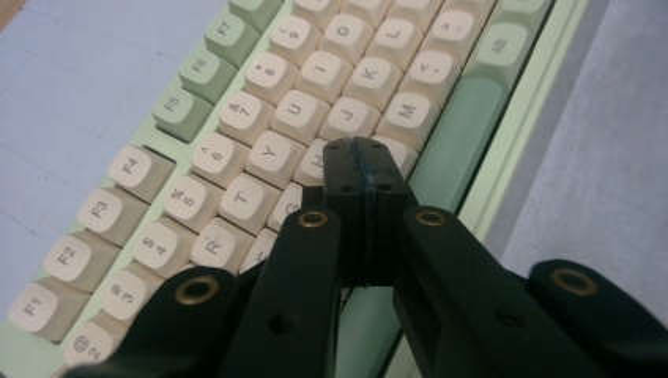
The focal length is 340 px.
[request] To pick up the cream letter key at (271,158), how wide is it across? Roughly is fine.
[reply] 2 centimeters
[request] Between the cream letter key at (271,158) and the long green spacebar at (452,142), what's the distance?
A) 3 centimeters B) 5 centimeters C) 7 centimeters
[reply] C
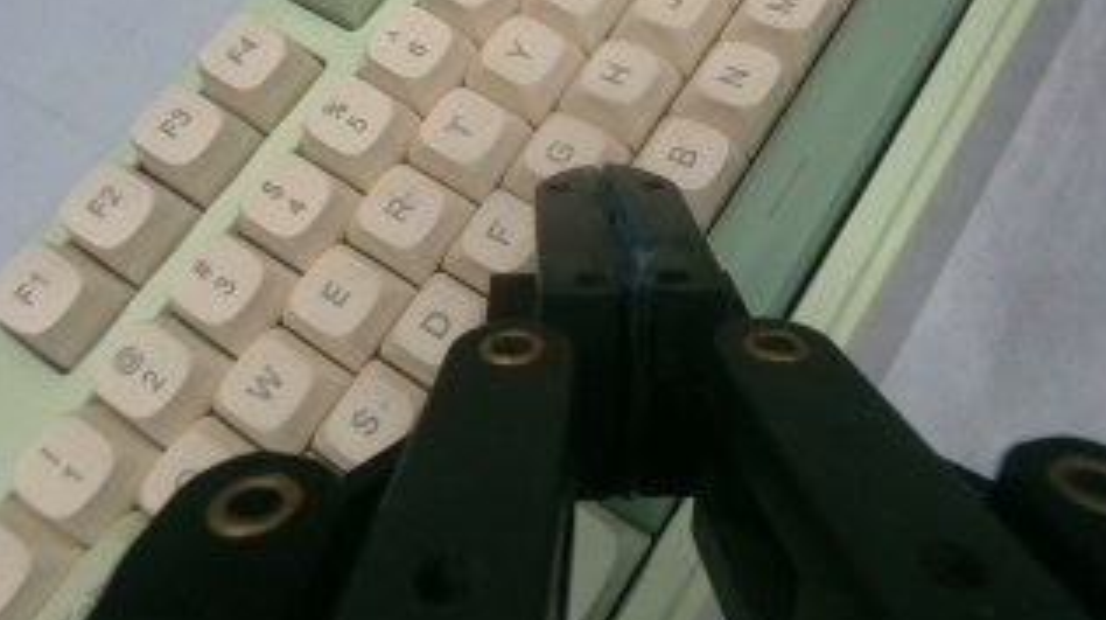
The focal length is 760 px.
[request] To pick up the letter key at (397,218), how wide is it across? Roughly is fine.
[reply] 2 centimeters
